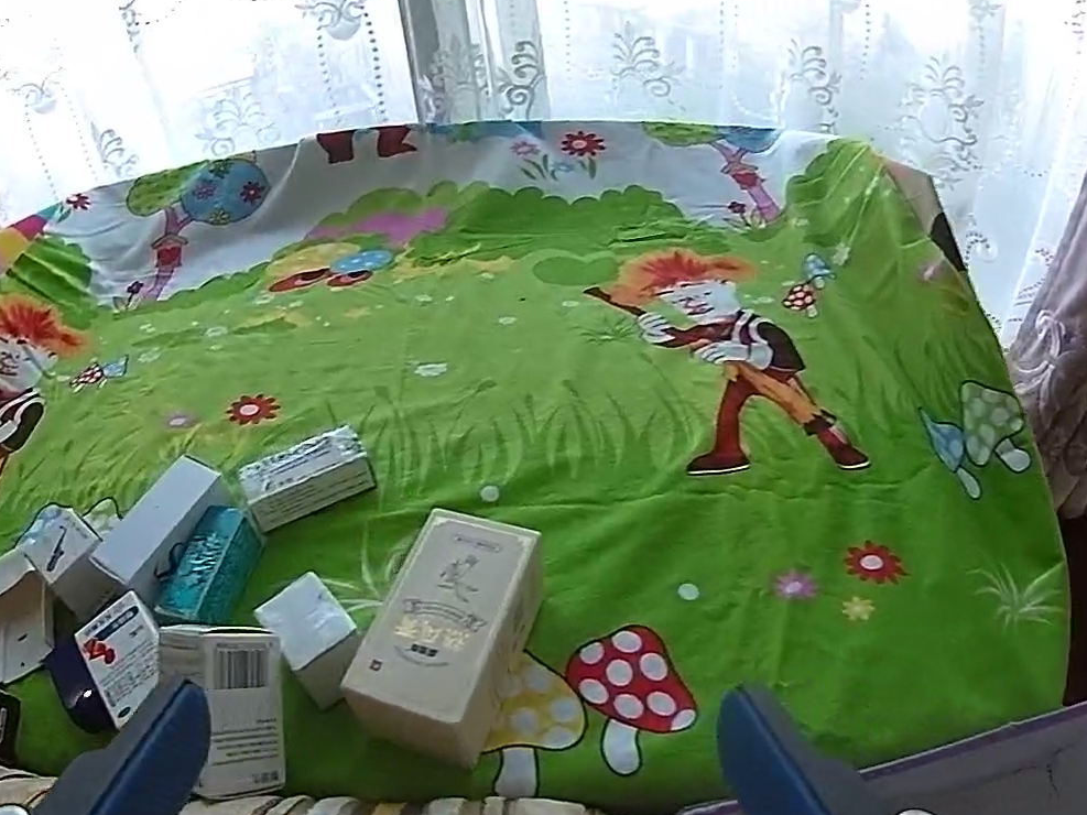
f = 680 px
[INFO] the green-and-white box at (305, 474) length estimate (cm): 7.5
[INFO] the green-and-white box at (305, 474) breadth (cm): 4.1
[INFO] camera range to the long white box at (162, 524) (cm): 33.5
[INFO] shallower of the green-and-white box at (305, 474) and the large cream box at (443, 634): large cream box
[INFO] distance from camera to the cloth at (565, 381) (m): 0.431
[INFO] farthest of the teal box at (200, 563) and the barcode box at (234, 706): teal box
